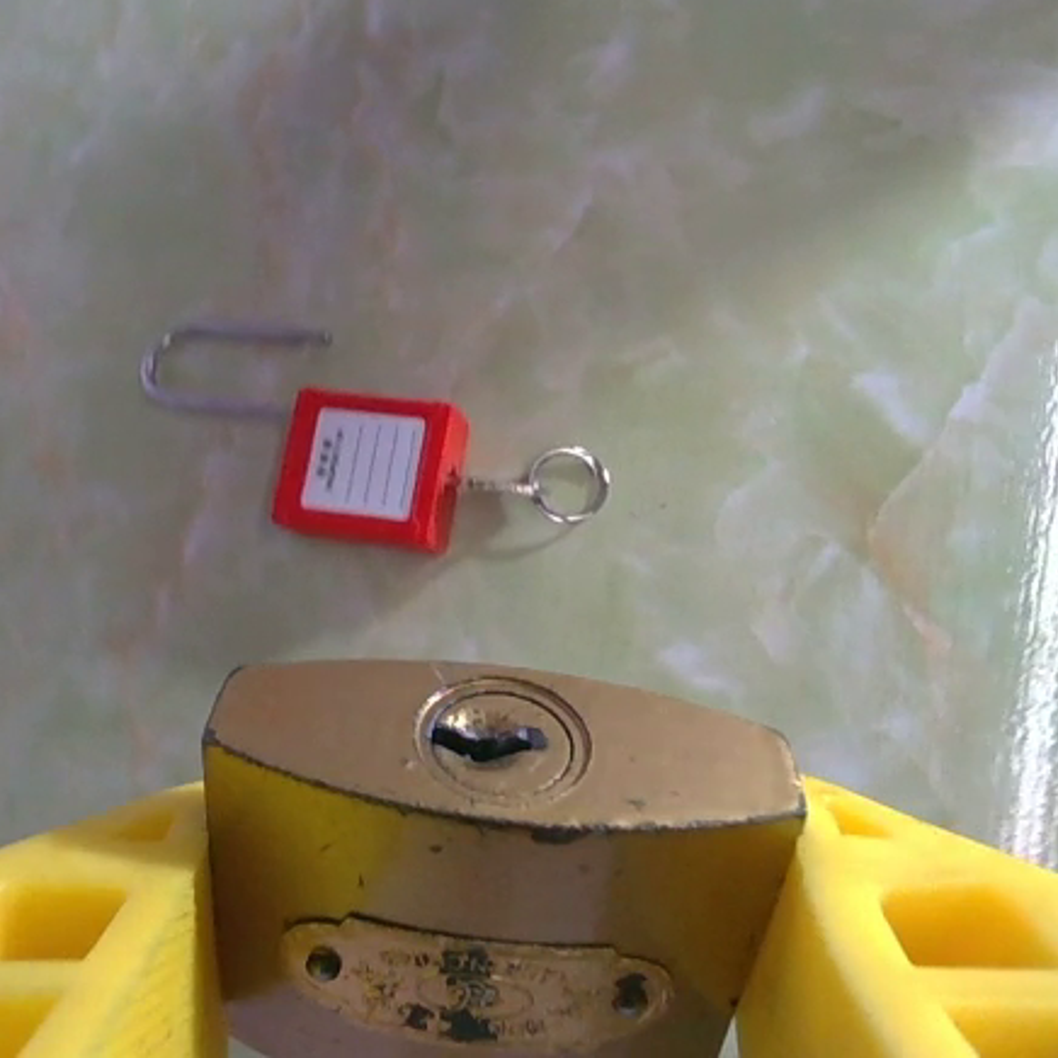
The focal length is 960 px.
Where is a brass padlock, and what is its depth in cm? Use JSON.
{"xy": [471, 857], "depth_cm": 6.9}
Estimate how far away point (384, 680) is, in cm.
8.2
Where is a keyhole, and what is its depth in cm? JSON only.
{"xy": [484, 748], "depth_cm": 7.6}
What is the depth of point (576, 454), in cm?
26.2
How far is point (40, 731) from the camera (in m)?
0.274
